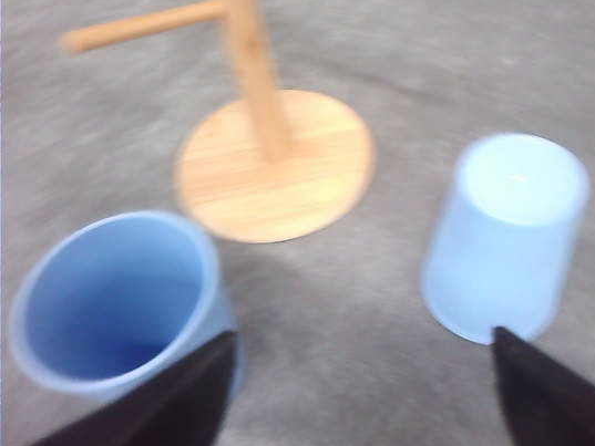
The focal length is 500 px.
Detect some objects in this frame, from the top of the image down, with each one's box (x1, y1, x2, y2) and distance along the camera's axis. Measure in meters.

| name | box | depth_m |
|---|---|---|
| light blue cup | [421, 133, 589, 344] | 0.240 |
| light blue cup | [10, 211, 237, 402] | 0.266 |

